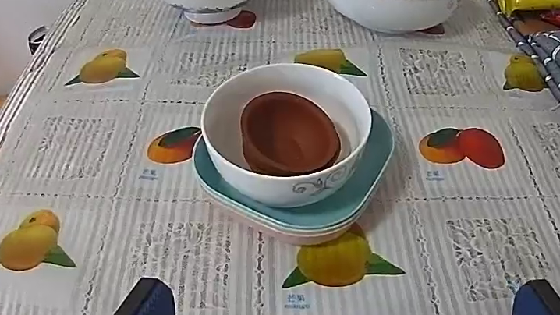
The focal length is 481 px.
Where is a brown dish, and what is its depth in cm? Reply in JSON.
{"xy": [285, 130], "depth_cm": 34.6}
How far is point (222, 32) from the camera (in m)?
0.552
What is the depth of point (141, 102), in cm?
44.8
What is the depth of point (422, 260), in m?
0.351
